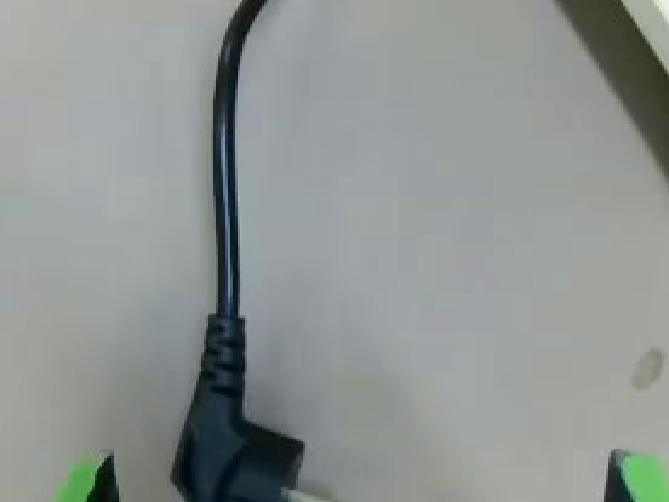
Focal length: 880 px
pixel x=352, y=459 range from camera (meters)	0.272
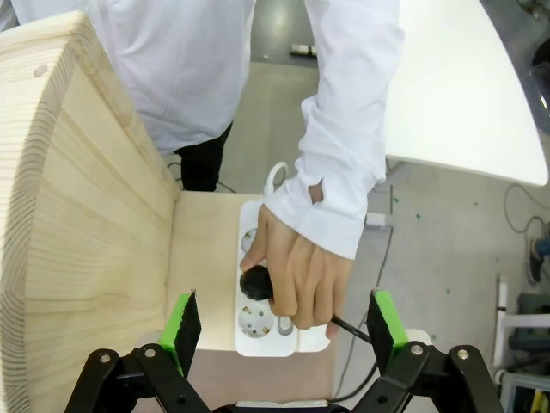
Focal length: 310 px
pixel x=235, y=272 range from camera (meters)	0.379
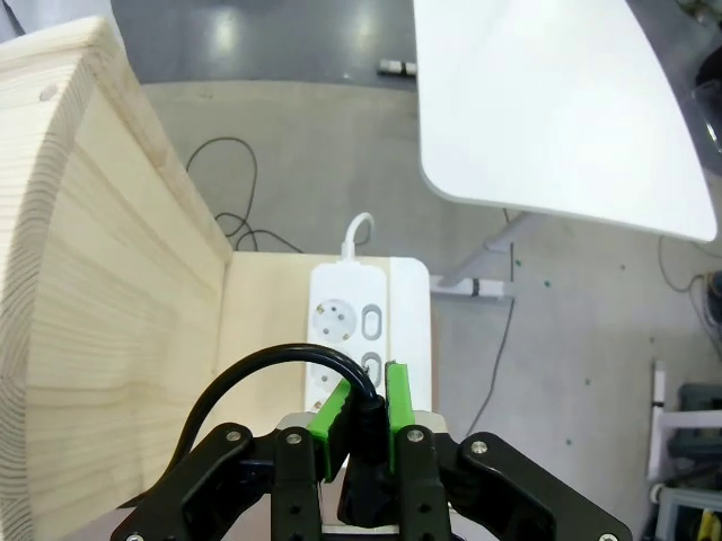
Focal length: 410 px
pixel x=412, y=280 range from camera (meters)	0.403
